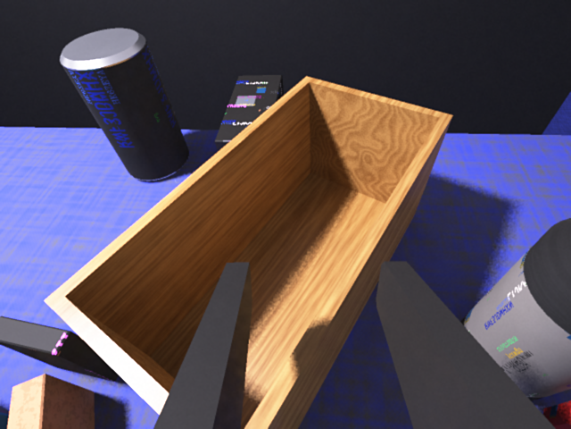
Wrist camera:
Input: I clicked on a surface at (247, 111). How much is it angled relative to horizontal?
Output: 0 deg
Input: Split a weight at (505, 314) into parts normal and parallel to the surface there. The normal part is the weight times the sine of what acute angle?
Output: 0 deg
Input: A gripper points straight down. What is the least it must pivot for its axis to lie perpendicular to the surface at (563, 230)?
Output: 64 deg
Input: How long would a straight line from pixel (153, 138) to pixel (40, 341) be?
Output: 7.2 inches
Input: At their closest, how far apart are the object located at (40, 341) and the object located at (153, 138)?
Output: 6.4 inches
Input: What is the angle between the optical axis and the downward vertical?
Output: 39 deg
